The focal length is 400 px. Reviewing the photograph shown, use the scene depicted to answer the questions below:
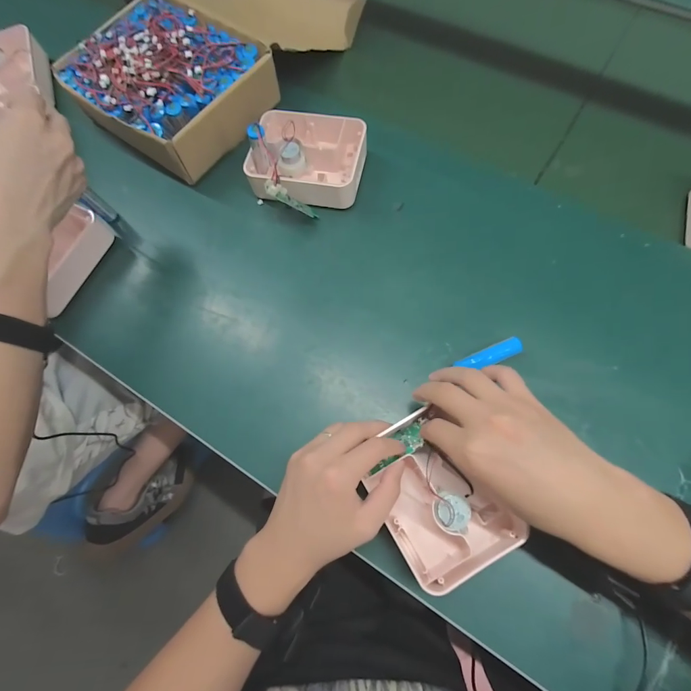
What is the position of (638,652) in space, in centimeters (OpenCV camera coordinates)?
(23.0, 24.1, 30.9)

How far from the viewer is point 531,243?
17.44 inches

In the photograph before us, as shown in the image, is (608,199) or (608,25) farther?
(608,25)

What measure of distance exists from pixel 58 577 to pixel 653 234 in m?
1.324

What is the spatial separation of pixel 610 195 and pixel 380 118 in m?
0.287

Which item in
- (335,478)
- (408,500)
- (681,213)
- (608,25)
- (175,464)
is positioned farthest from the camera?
(175,464)

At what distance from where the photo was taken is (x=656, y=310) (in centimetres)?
39.6

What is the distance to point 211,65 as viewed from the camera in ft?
1.521

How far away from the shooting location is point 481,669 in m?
0.417

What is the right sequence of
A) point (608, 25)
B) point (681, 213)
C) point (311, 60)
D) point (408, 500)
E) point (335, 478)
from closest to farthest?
1. point (335, 478)
2. point (408, 500)
3. point (681, 213)
4. point (311, 60)
5. point (608, 25)

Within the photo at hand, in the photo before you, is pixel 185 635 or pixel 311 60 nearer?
pixel 185 635

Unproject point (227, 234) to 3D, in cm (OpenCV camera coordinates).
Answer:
(-14.4, -13.4, 48.6)

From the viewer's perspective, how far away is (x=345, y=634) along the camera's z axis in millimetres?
439

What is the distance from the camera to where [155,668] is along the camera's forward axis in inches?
11.87

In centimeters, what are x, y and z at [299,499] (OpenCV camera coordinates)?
(-3.5, 11.9, 30.5)

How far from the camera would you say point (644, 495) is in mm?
251

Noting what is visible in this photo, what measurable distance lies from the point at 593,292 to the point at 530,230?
0.097 meters

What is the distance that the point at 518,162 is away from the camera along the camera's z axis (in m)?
0.494

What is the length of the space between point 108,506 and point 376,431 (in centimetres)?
64.7

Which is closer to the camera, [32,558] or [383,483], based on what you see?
[383,483]

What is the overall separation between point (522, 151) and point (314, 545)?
50.5 centimetres

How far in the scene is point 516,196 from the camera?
46.8cm

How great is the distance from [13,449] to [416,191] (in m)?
0.478
